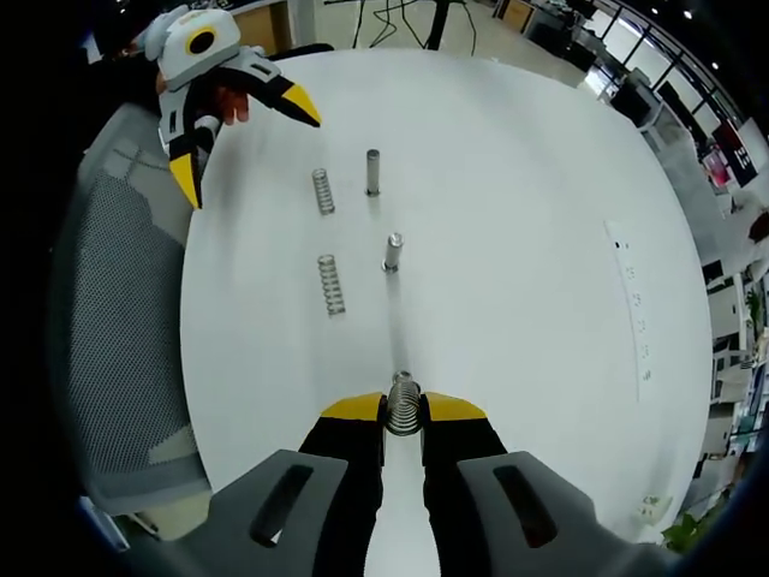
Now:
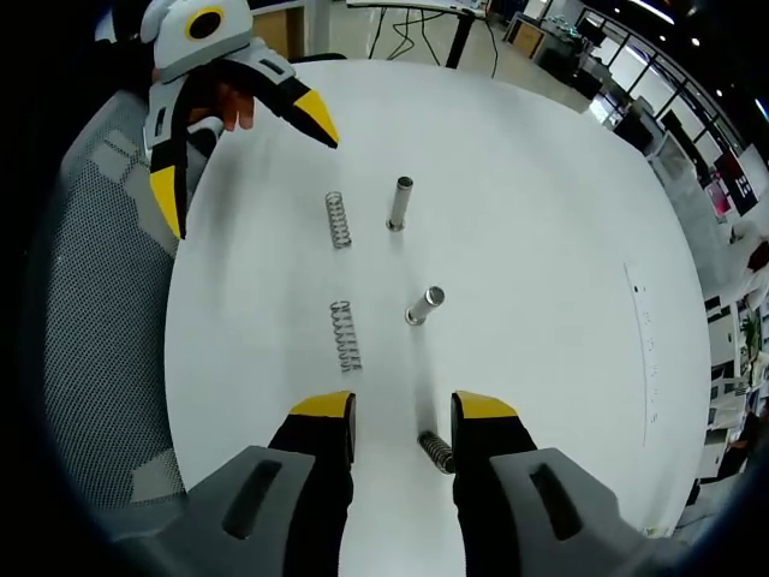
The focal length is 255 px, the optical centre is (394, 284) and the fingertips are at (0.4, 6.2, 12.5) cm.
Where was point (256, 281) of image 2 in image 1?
[258, 248]
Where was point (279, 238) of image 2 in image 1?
[275, 211]
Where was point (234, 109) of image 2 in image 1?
[232, 107]
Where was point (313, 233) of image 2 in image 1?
[302, 205]
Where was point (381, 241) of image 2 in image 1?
[361, 205]
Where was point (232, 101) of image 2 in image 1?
[229, 100]
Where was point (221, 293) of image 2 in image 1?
[229, 262]
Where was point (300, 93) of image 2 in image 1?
[286, 87]
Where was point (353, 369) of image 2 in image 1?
[338, 312]
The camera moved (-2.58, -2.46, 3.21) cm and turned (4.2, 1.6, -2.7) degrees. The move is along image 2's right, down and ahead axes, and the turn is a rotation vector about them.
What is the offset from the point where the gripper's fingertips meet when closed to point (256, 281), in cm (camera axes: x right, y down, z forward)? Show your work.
Same point in image 1: (258, 248)
Lens distortion: too large to triangulate
Depth by eye ≈ 19.0 cm
Right of the camera ≈ -11.5 cm
Down from the camera ≈ -0.2 cm
From the fingertips = (right, down, depth) − fingertips = (-11.5, -0.2, 19.0) − (0.4, 6.2, 12.5) = (-11.9, -6.4, 6.5) cm
Would the fingertips close on that exact spot? no
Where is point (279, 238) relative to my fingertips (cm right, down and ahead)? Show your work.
Same point in image 1: (275, 211)
Lens distortion: too large to triangulate
Depth by eye ≈ 20.6 cm
Right of the camera ≈ -10.2 cm
Down from the camera ≈ -4.0 cm
From the fingertips = (right, down, depth) − fingertips = (-10.2, -4.0, 20.6) − (0.4, 6.2, 12.5) = (-10.6, -10.2, 8.1) cm
Would the fingertips close on that exact spot? no
